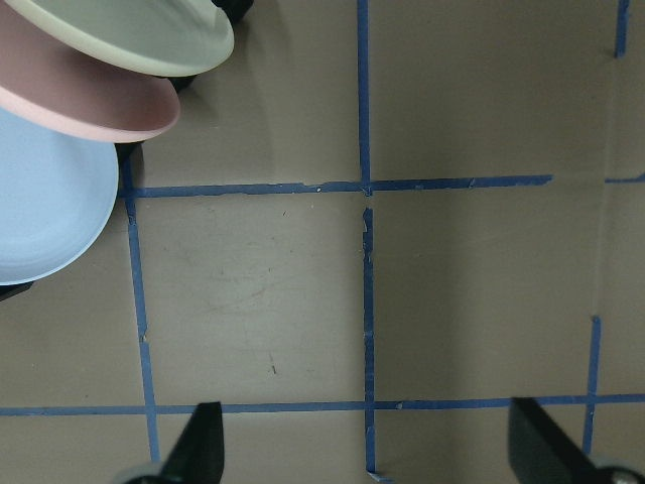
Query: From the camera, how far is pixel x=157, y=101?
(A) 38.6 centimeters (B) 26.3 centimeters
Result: (A) 38.6 centimeters
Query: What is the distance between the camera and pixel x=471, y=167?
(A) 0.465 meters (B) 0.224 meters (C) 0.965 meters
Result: (A) 0.465 meters
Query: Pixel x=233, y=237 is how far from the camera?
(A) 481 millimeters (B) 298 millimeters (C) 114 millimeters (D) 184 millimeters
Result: (A) 481 millimeters
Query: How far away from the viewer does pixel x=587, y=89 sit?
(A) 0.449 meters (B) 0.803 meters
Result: (A) 0.449 meters
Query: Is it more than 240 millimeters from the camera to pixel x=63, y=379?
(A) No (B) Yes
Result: (B) Yes
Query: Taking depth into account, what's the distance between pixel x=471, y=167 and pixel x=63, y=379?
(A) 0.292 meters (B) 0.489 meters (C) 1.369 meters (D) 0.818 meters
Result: (B) 0.489 meters
